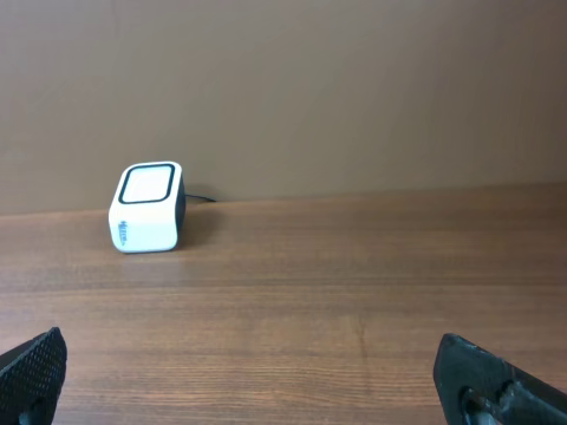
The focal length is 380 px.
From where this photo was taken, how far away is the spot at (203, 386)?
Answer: 0.311 metres
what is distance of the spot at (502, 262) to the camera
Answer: 0.453 metres
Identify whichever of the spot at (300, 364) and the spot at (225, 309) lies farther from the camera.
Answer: the spot at (225, 309)
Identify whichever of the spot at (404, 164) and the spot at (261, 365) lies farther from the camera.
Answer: the spot at (404, 164)
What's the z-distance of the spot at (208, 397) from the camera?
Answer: 0.302 metres
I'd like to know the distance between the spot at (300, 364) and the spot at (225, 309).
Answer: 0.105 metres
